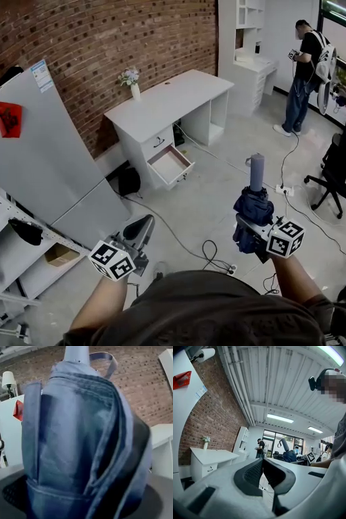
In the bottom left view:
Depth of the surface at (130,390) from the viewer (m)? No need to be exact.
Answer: 1.58 metres
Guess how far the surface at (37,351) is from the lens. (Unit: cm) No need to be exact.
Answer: 131 centimetres
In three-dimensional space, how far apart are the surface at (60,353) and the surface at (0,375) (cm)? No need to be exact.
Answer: 115 centimetres
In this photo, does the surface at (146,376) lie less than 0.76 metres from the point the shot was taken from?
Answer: nope
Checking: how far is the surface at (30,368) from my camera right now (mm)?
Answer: 1336 millimetres
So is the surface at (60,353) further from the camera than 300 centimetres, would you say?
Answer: nope
